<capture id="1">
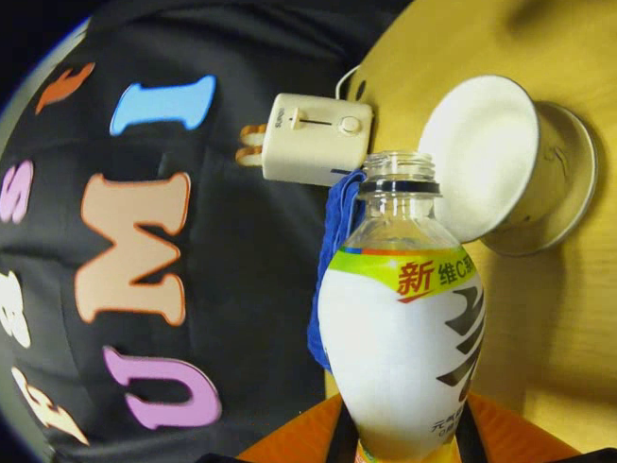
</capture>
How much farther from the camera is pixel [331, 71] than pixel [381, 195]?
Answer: Looks like 65.9 cm.
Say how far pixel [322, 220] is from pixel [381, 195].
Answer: Somewhere around 61.7 cm.
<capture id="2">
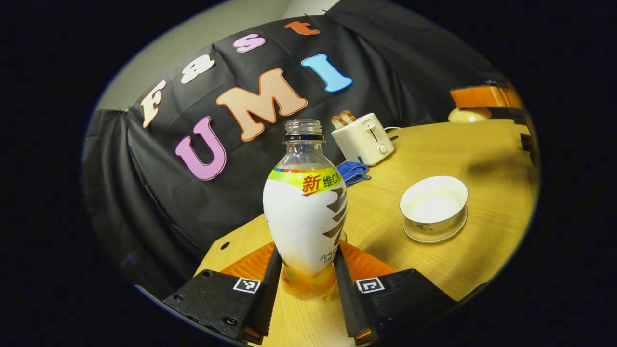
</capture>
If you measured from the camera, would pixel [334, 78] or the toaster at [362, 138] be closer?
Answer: The toaster at [362, 138], by the look of it.
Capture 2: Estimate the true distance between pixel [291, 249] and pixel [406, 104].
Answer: About 100.2 cm apart.
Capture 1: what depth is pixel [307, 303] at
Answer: 68.7 cm.
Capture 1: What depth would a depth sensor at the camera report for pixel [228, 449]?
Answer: Pixel [228, 449] sits about 57.2 cm away.
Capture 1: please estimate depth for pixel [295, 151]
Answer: That's 42.0 cm.
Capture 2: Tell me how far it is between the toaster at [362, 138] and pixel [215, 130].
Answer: Looks like 63.5 cm.
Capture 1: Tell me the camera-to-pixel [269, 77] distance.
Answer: 72.1 cm, roughly.
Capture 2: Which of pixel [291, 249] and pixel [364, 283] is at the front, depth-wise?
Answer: Pixel [364, 283], by the look of it.
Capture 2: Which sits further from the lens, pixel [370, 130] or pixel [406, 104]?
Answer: Farther: pixel [406, 104]
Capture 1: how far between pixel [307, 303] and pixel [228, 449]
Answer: Best guess: 49.8 cm.
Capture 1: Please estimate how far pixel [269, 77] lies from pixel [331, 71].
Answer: 17.2 cm
